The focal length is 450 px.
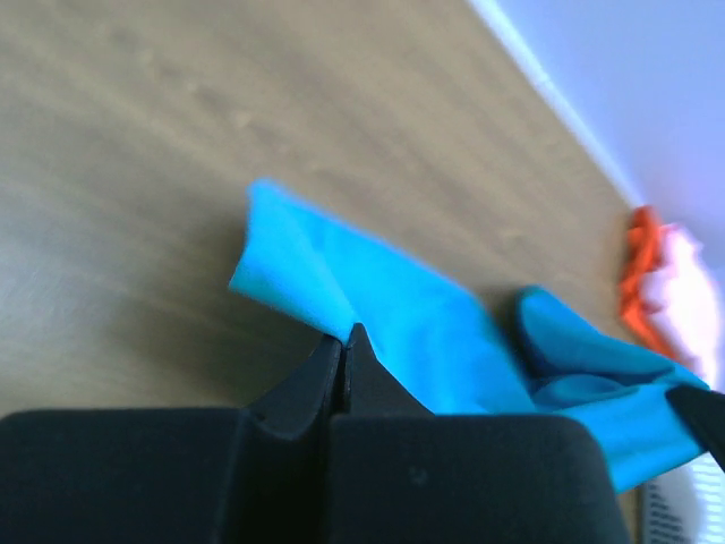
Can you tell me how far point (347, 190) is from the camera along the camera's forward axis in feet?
1.12

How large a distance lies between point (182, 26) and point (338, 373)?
270 millimetres

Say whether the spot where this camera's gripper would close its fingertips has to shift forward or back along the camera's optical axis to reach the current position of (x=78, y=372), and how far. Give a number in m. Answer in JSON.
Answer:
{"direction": "forward", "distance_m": 0.066}

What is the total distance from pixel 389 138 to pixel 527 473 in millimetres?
373

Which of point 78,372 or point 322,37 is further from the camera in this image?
point 322,37

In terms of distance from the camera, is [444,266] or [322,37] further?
[444,266]

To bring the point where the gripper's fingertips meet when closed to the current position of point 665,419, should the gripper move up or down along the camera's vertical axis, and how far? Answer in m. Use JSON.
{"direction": "down", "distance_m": 0.067}

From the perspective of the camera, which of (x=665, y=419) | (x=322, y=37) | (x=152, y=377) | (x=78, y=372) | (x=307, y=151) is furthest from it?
(x=322, y=37)

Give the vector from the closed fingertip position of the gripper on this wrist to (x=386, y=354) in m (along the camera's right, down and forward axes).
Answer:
(0.022, 0.038, 0.182)

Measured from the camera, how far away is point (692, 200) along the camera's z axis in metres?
0.71

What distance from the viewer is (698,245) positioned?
2.645 feet

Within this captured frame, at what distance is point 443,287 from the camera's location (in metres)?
0.38

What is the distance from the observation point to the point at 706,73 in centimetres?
52.3

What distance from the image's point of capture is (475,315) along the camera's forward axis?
0.41 m

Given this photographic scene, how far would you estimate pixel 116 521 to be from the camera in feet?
0.10

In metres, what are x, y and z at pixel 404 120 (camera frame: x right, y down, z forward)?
(0.035, -0.140, 0.396)

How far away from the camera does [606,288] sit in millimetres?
622

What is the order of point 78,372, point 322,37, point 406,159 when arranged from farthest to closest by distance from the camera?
point 406,159 > point 322,37 > point 78,372

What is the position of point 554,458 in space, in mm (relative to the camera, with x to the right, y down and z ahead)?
(13, 13, 31)

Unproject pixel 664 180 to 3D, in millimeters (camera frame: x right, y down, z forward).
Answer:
(469, -152, 689)

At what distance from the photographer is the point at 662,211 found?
0.75 metres

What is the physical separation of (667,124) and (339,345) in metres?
0.68

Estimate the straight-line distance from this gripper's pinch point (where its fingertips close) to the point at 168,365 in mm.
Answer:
140

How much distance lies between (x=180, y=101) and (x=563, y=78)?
51.1 cm

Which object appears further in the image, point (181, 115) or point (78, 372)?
point (181, 115)

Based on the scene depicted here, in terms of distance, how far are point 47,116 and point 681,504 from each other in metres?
0.73

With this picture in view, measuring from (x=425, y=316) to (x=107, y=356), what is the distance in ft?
0.75
